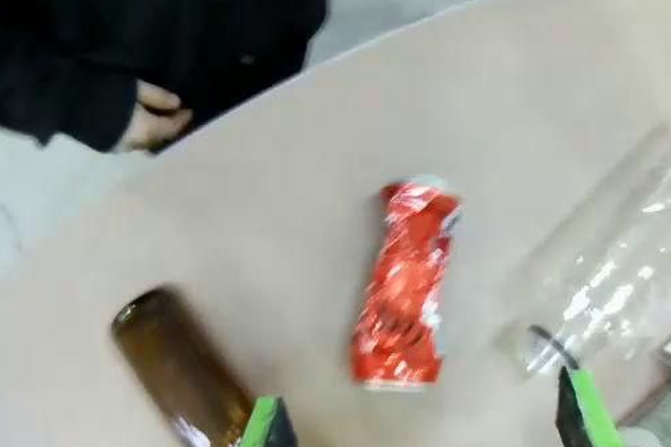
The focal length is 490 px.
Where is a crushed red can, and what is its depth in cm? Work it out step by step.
Pixel: (393, 346)
Edges: (393, 386), (417, 178)
Size in pixels = √((417 − 393)² + (386 − 178)²) = 209 px
Real size ≈ 11.9 cm
Distance from the camera = focal length × real size ÷ size in pixels = 490 × 11.9 ÷ 209 = 27.9 cm
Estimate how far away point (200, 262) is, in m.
0.307
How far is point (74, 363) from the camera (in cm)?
28.7
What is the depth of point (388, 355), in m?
0.267
